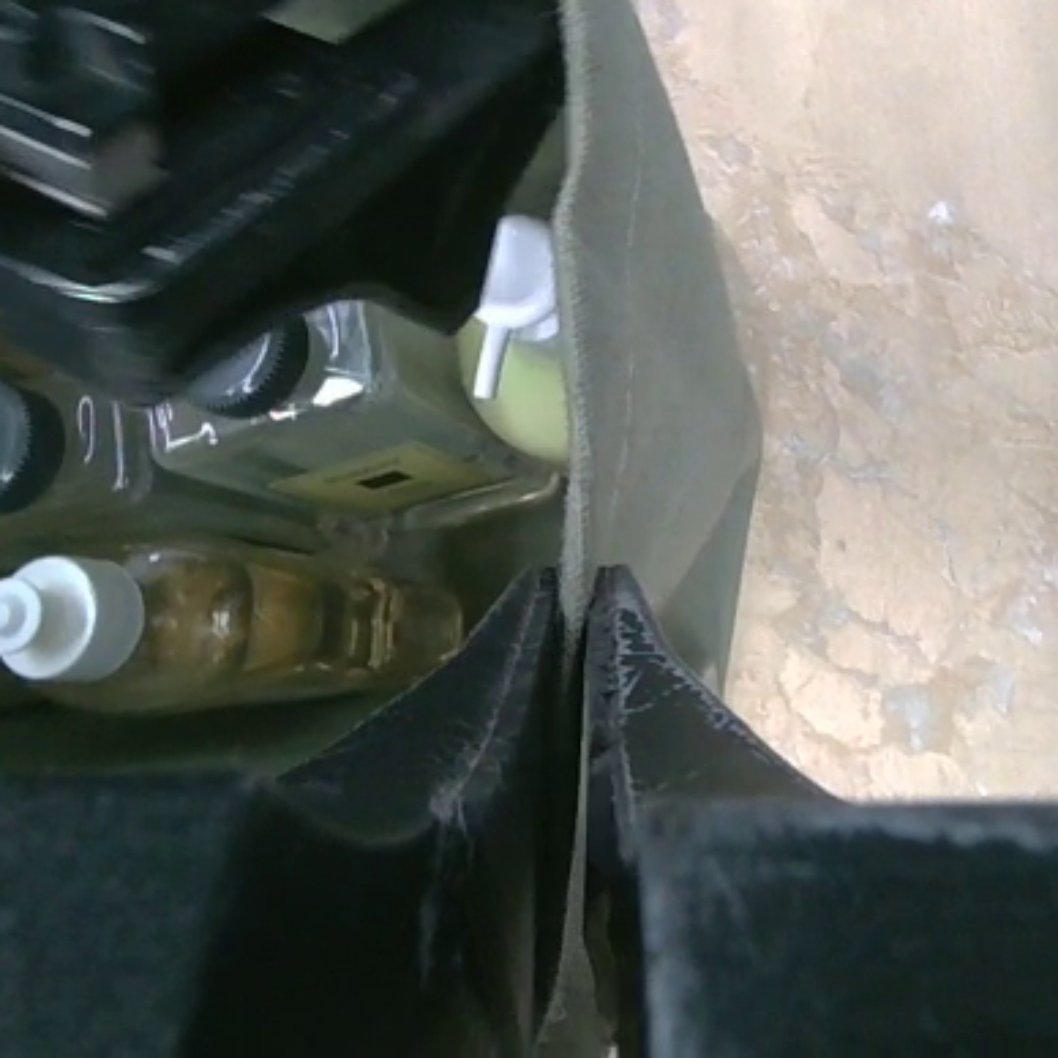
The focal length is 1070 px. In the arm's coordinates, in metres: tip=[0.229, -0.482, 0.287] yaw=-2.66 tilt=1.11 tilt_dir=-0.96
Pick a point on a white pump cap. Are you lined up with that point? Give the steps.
White pump cap: at (61, 620)
Going straight down, the gripper lands at: (775, 663)
Gap right in the image ≈ -0.154 m
Gap up in the image ≈ 0.004 m
Image right, in the arm's axes = (cos(yaw), sin(yaw)) = (cos(-2.66), sin(-2.66)) = (-0.886, -0.463)
Image up, in the arm's axes = (-sin(yaw), cos(yaw)) = (0.463, -0.886)
Move = gap right * image right + gap up * image up = -0.154 * (-0.886, -0.463) + 0.004 * (0.463, -0.886) = (0.138, 0.068) m
Target = tip + move = (0.229, -0.482) + (0.138, 0.068) = (0.367, -0.414) m
Length of the move = sqrt(0.138^2 + 0.068^2) = 0.154 m
Lined up (within 0.02 m)? 0.154 >= 0.02, so no
